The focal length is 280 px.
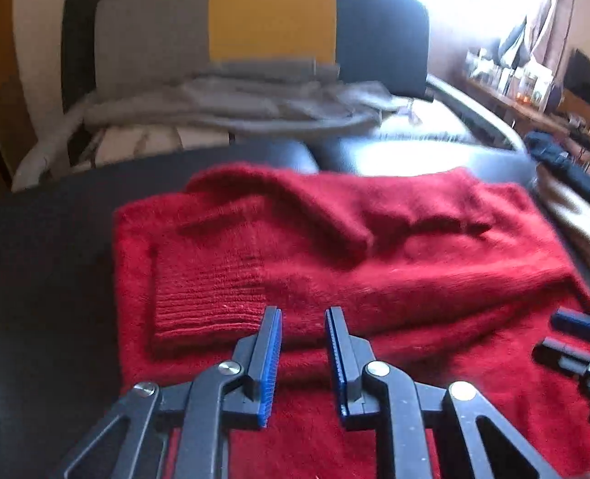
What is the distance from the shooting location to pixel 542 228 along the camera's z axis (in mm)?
233

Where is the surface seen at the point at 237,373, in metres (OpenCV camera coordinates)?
(-0.017, 0.040, 0.076)

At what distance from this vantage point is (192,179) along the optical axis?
24.0 cm

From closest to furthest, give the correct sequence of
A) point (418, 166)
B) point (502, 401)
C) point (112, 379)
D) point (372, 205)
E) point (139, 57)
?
point (502, 401) → point (112, 379) → point (372, 205) → point (418, 166) → point (139, 57)

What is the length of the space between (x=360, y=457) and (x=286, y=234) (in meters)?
0.15

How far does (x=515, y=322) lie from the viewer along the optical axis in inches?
6.41

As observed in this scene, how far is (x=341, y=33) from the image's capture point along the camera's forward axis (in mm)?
681

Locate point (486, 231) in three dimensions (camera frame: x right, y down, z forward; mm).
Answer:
(176, -7, 217)

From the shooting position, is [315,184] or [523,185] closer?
[315,184]

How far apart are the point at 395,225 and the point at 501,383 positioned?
14.2 cm

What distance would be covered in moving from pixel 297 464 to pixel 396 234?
16.9 centimetres

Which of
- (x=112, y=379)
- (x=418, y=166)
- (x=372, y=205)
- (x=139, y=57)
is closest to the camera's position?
(x=112, y=379)

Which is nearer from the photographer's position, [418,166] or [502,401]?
[502,401]

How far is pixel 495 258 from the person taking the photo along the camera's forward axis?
0.633 ft

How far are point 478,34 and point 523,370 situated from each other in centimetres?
157.6

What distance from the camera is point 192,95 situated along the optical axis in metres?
0.56

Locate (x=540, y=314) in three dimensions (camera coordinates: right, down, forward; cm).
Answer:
(21.0, 6.5, 16.7)

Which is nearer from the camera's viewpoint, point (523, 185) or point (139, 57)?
point (523, 185)

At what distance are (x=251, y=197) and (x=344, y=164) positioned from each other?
0.533 feet

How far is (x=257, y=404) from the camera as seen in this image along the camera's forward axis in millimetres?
68

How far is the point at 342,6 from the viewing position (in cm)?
63.0

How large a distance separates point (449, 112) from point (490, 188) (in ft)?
1.96

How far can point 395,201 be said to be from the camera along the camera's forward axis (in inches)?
8.58
